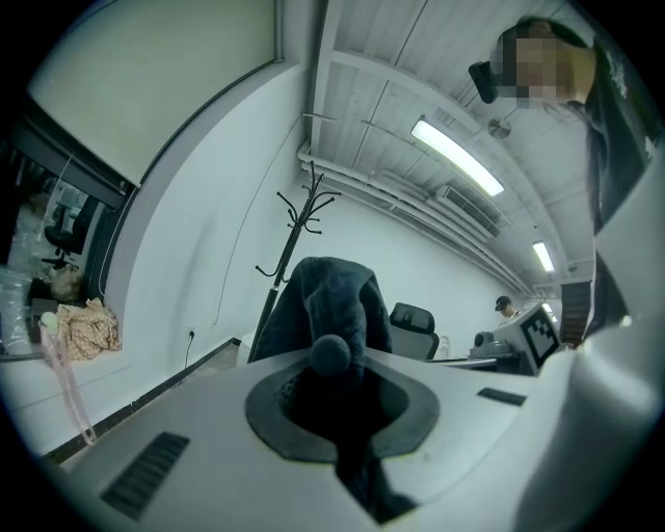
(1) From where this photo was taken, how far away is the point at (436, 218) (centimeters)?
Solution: 202 centimetres
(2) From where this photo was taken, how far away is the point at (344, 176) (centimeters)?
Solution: 193 centimetres
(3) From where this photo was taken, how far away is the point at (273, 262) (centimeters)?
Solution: 202 centimetres
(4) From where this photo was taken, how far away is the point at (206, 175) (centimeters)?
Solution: 65 centimetres
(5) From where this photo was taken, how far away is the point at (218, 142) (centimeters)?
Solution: 61 centimetres
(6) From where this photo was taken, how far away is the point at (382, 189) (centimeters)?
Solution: 187 centimetres
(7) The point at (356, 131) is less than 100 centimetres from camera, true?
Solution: no
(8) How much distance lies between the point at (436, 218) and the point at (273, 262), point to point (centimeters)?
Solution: 241 centimetres
